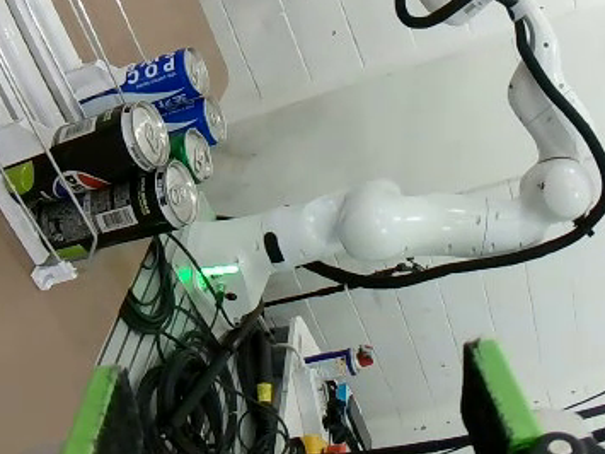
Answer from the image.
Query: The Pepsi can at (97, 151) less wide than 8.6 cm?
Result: Yes
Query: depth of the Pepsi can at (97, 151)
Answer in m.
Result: 0.440 m
